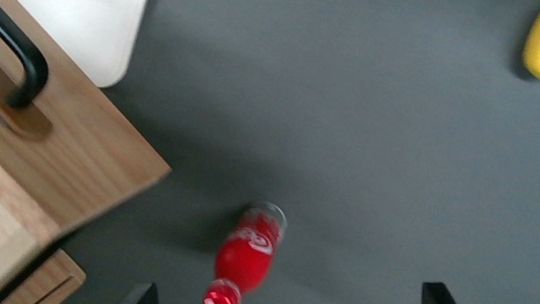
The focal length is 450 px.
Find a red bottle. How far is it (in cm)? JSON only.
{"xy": [246, 251], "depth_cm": 42.2}
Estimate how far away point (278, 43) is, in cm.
50.3
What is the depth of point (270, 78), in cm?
51.2
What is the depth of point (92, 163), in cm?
25.0
